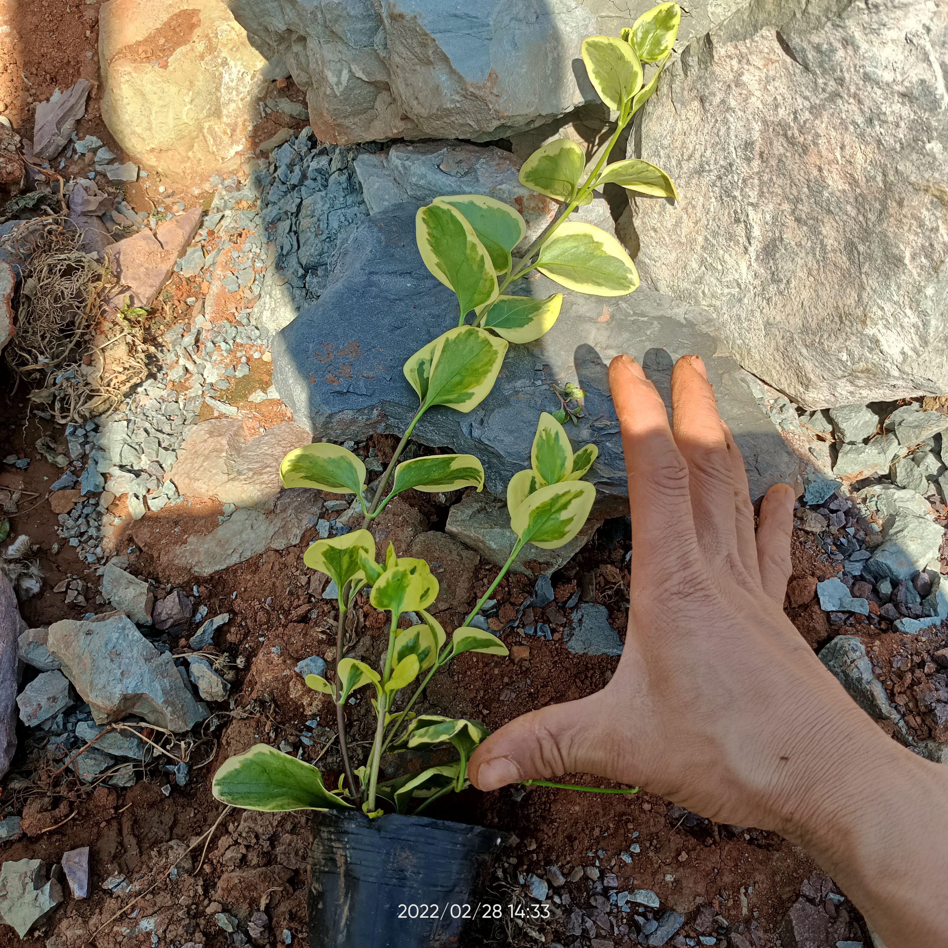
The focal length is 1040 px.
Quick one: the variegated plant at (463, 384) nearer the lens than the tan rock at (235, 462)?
Yes.
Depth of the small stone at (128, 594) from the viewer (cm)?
46.0 cm.
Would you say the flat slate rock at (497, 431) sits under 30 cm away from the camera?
No.
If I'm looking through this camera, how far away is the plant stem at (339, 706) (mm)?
378 mm.
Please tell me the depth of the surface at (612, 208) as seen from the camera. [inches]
19.7 in.
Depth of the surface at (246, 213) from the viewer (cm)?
55.5 cm.
